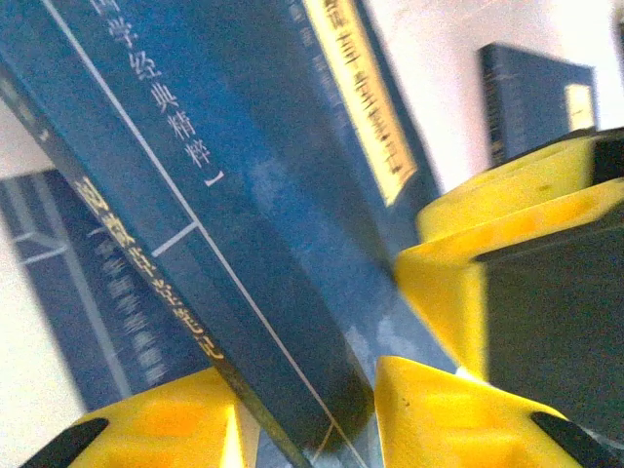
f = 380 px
### How much farther from the camera is the surface at (565, 26) than the surface at (411, 17) in millimeters? Use a full sentence.
Along the optical axis, the surface at (565, 26) lies beyond the surface at (411, 17) by 99 millimetres.

### whats closer to the camera the surface at (510, 113) or the surface at (96, 160)
Use a full sentence.
Of the surface at (510, 113) and the surface at (96, 160), the one in front from the camera's view is the surface at (96, 160).

### Find the distance between the surface at (253, 237) and the camera. I need it in millimeters. Use a full sentence.
Seen from the camera, the surface at (253, 237) lies at a depth of 80 millimetres.

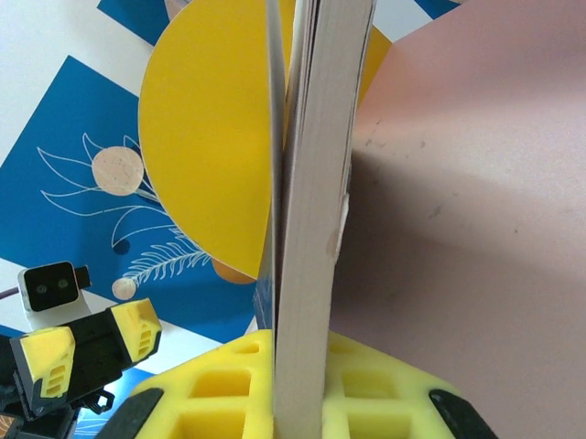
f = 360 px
### How much farther from the camera is the surface at (135, 220) than the surface at (338, 396) in millimeters? Use a full sentence.
Along the optical axis, the surface at (135, 220) lies beyond the surface at (338, 396) by 715 millimetres.

### whats closer to the camera the surface at (231, 351) or the surface at (452, 252)
Use a full sentence.
Of the surface at (231, 351) and the surface at (452, 252), the one in front from the camera's view is the surface at (231, 351).

### Find the distance between the surface at (406, 390) and the camera. I need it in millimeters. Use a full sentence.
Seen from the camera, the surface at (406, 390) lies at a depth of 66 millimetres.

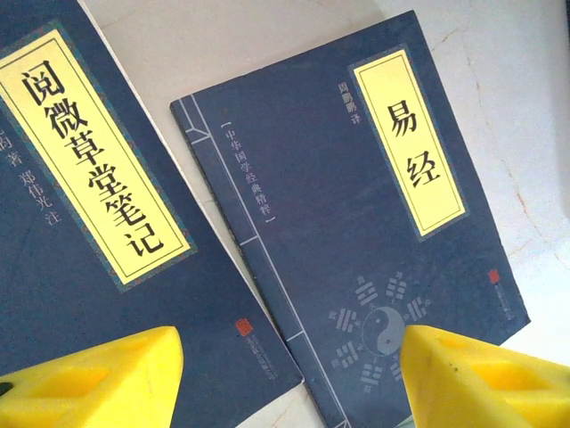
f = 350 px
### How much farther from the camera is the surface at (203, 324) than the surface at (435, 360) in millimeters? Use a full sentence.
Along the optical axis, the surface at (203, 324) lies beyond the surface at (435, 360) by 74 millimetres.

### whats closer to the camera the surface at (10, 155) or the surface at (477, 347)
Use a full sentence.
Of the surface at (10, 155) and the surface at (477, 347), the one in front from the camera's view is the surface at (477, 347).

### Find the distance between the surface at (106, 366) and the camera. I need it in millimeters. Use a full sentence.
Seen from the camera, the surface at (106, 366) lies at a depth of 70 millimetres.

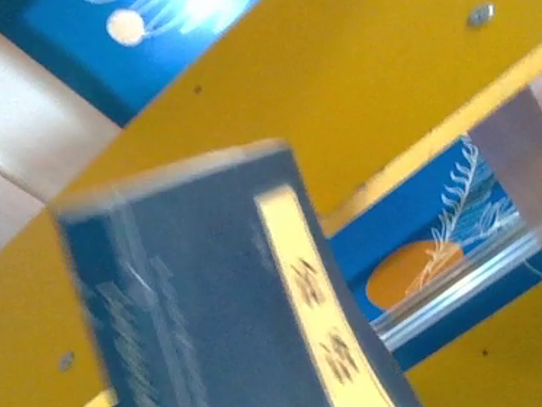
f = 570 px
### How much farther from the camera is the surface at (429, 393) than the surface at (294, 210) in millimeters? Use a full sentence.
Along the optical axis, the surface at (429, 393) lies beyond the surface at (294, 210) by 496 millimetres.

### whats closer to the camera the surface at (92, 150) or the surface at (340, 74)
Use a full sentence.
Of the surface at (92, 150) and the surface at (340, 74), the one in front from the camera's view is the surface at (340, 74).

### Find the distance between the surface at (103, 399) and the camera. I need it in millimeters. Use a full sentence.
Seen from the camera, the surface at (103, 399) lies at a depth of 278 millimetres.

